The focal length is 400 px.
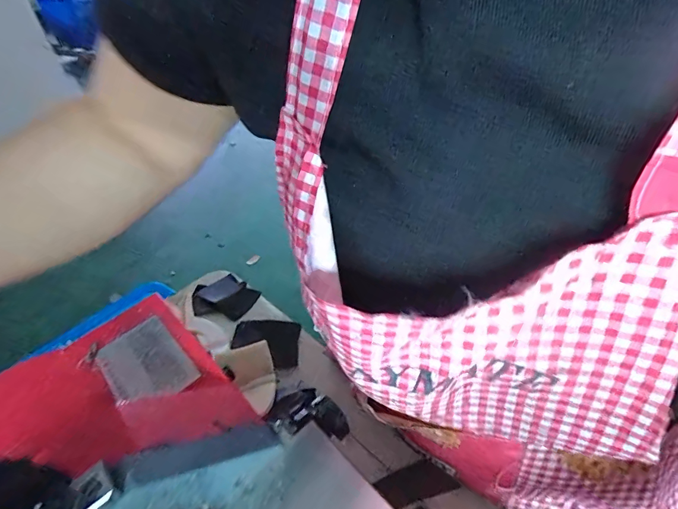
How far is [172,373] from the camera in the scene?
0.344m

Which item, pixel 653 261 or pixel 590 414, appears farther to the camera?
pixel 590 414

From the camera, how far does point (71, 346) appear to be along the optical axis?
1.214 ft

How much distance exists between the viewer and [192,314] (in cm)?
61.4

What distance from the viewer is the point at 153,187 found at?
36.0 cm

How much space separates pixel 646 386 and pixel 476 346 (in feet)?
0.251

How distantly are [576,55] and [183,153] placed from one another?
33.2cm

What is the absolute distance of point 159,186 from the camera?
14.47 inches

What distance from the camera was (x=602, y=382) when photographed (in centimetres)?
19.5

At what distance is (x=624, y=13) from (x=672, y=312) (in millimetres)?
110

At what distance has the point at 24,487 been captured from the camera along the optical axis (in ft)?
0.542

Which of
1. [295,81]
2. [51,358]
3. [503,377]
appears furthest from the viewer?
[51,358]

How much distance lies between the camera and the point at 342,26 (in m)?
0.153

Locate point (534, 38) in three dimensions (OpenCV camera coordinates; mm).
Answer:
(70, -78, 149)

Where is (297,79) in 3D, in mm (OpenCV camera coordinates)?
(-18, -75, 173)

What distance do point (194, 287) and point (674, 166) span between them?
68.1 centimetres

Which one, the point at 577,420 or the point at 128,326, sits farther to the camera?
the point at 128,326

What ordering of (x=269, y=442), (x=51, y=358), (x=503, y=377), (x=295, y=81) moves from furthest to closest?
1. (x=51, y=358)
2. (x=269, y=442)
3. (x=503, y=377)
4. (x=295, y=81)

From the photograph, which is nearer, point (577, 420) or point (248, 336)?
point (577, 420)

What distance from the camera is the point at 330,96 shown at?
6.60 inches

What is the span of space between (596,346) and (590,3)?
13.4 centimetres

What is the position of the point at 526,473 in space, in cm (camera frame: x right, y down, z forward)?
(14.4, 17.0, 32.1)
